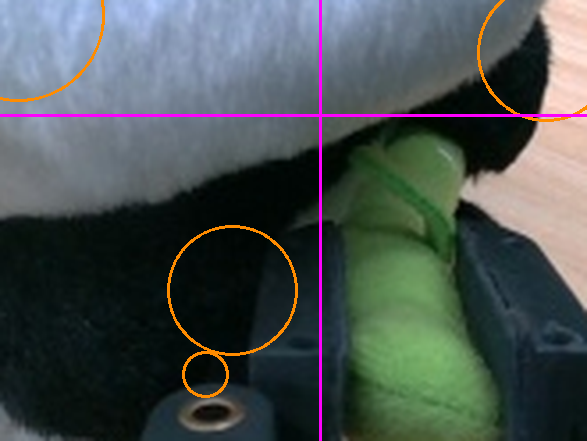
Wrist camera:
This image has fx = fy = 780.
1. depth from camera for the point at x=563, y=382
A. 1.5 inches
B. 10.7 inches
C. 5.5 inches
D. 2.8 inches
D.
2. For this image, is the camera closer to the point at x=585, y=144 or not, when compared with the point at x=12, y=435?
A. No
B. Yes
A.
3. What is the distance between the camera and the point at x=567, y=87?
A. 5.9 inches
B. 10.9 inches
B.
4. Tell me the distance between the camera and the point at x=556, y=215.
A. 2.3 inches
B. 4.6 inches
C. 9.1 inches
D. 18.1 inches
C.
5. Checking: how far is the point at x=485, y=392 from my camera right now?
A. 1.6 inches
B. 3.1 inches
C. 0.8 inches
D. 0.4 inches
B.
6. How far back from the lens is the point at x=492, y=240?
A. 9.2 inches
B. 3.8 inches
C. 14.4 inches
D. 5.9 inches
B.
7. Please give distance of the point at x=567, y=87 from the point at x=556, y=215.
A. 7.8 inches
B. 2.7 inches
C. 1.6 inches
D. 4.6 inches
B.
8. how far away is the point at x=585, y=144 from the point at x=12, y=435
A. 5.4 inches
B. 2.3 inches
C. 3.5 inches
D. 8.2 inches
D.
